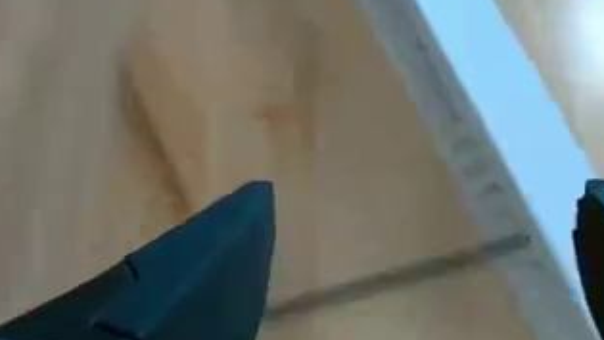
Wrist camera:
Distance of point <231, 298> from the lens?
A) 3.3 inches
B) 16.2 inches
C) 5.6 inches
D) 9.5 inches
A) 3.3 inches
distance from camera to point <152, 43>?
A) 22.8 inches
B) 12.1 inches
B) 12.1 inches
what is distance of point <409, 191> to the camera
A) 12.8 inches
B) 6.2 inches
A) 12.8 inches
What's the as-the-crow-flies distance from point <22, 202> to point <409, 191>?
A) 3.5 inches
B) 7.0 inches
B) 7.0 inches
